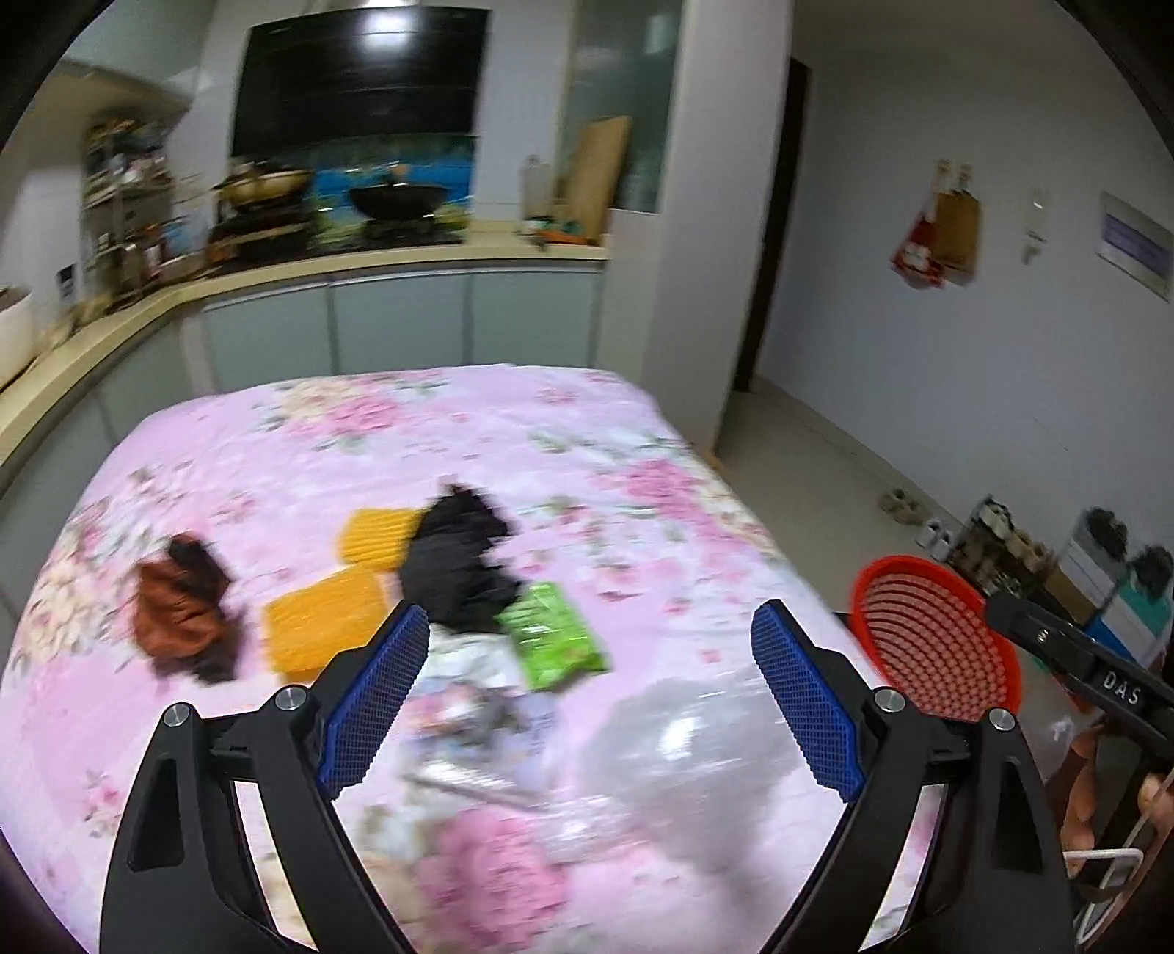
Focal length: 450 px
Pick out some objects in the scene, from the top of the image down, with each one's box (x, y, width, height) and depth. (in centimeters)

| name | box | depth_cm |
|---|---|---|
| wooden cutting board | [564, 117, 68, 127] | 107.0 |
| red bag | [892, 161, 57, 127] | 134.7 |
| black wok | [349, 183, 99, 39] | 98.8 |
| black cloth | [399, 487, 122, 146] | 20.9 |
| shoe | [879, 489, 30, 25] | 160.5 |
| shoe | [892, 498, 39, 28] | 153.5 |
| orange sponge | [339, 509, 86, 63] | 26.5 |
| shoe | [916, 517, 28, 33] | 142.8 |
| shoe | [931, 531, 23, 33] | 138.1 |
| red plastic basket | [852, 556, 170, 166] | 36.1 |
| orange sponge | [264, 567, 126, 115] | 20.2 |
| green snack packet | [498, 583, 112, 108] | 21.8 |
| clear plastic bag | [400, 627, 160, 182] | 16.3 |
| clear plastic bag | [555, 670, 243, 202] | 18.4 |

